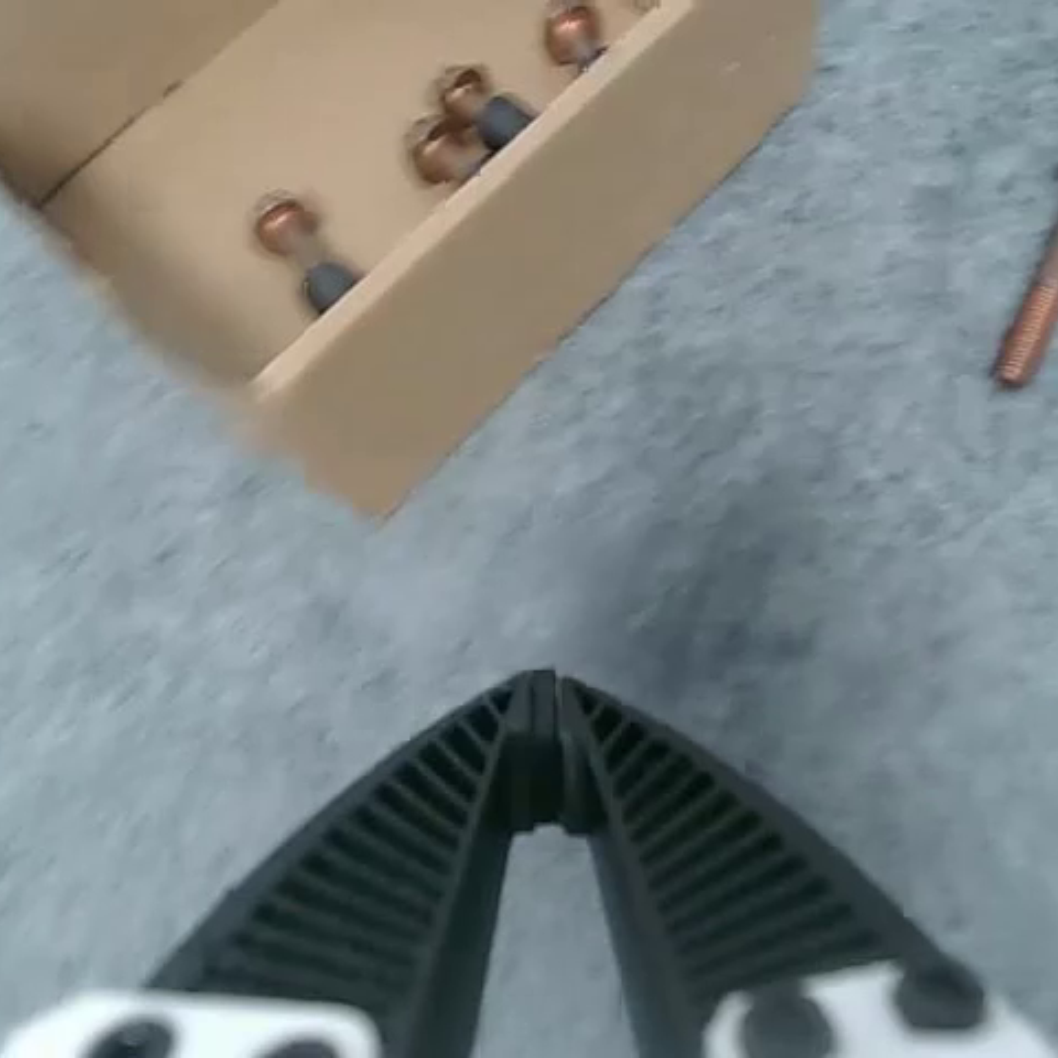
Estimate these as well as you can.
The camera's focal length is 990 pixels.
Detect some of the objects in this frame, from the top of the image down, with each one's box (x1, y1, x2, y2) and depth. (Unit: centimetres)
- copper bolt: [434, 66, 494, 126], 30.3 cm
- copper bolt: [406, 117, 489, 183], 29.7 cm
- copper bolt: [253, 192, 326, 269], 29.1 cm

